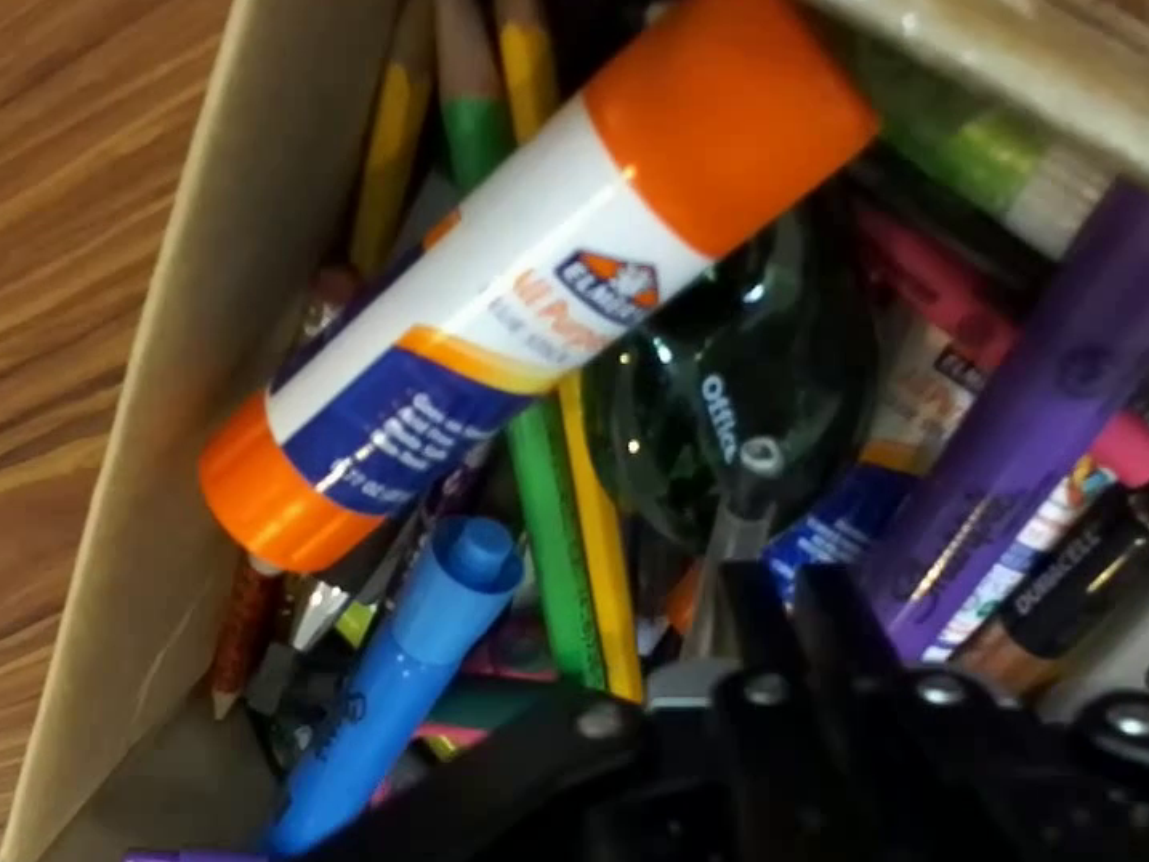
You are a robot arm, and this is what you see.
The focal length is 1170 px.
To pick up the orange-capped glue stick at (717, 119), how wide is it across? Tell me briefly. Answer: Around 2.4 centimeters, I'd say.
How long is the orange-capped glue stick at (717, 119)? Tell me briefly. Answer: Approximately 9.9 centimeters.
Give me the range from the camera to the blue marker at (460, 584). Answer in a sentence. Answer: That's 19.7 centimeters.
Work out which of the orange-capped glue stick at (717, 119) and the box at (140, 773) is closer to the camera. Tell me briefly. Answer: The orange-capped glue stick.
